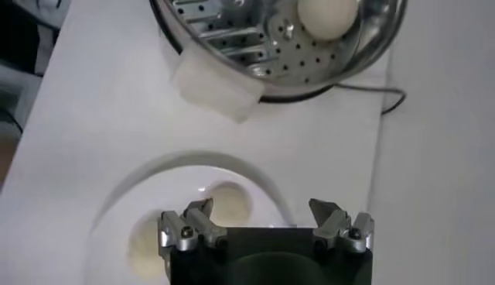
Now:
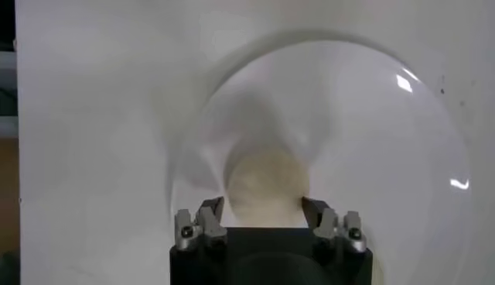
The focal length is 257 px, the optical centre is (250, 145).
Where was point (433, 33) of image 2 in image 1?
[299, 171]
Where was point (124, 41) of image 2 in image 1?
[93, 136]
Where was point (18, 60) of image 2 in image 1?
[22, 134]
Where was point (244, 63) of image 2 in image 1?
[165, 165]
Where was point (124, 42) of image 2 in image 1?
[93, 136]
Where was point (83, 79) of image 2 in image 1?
[58, 153]
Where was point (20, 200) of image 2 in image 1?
out of view
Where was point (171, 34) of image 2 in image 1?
[124, 137]
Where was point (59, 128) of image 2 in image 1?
[31, 180]
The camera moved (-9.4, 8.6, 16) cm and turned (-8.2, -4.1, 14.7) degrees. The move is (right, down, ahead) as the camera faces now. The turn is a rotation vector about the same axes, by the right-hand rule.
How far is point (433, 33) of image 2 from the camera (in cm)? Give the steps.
In image 1: (299, 171)
Lens distortion: small
Corrected for the turn = (299, 171) rotated by (8.2, 4.1, -14.7) degrees = (319, 119)
Disparity in x = 319 − 433 = -114 px
Pixels from centre = 319 − 250 = 69 px
Depth = (focal length × move right − pixels from centre × move ahead) / disparity = (257 × (-9.4) − 69 × 16) / (-114) = (-2415.8 − 1104) / (-114) = -3519.8 / (-114) = 30.9 cm
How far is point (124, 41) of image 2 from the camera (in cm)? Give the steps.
In image 1: (93, 136)
Lens distortion: small
Corrected for the turn = (93, 136) rotated by (8.2, 4.1, -14.7) degrees = (115, 137)
Disparity in y = 137 − 41 = 96 px
Pixels from centre = 137 − 145 = -8 px
Depth = (focal length × move down − pixels from centre × move ahead) / disparity = (257 × 8.6 − (-8) × 16) / 96 = (2210.2 − (-128)) / 96 = 2338.2 / 96 = 24.4 cm
